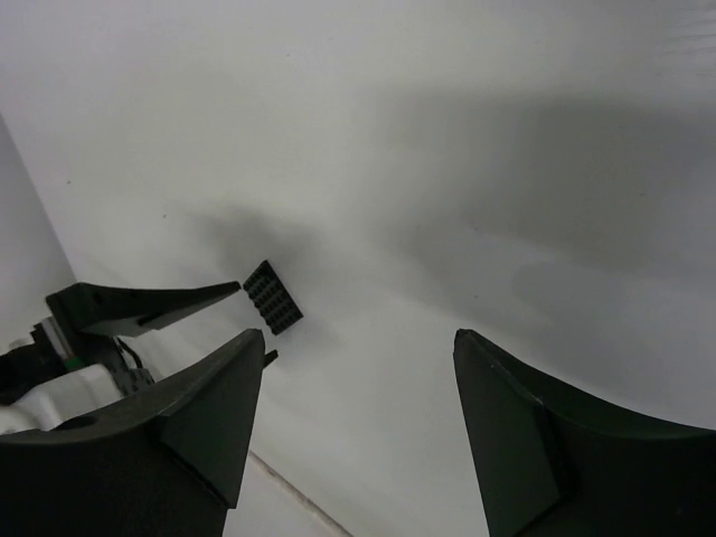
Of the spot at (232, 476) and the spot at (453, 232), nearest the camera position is the spot at (232, 476).
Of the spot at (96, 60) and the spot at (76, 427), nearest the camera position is the spot at (76, 427).
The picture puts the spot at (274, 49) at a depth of 217 millimeters.
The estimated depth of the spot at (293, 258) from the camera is 282 millimeters.
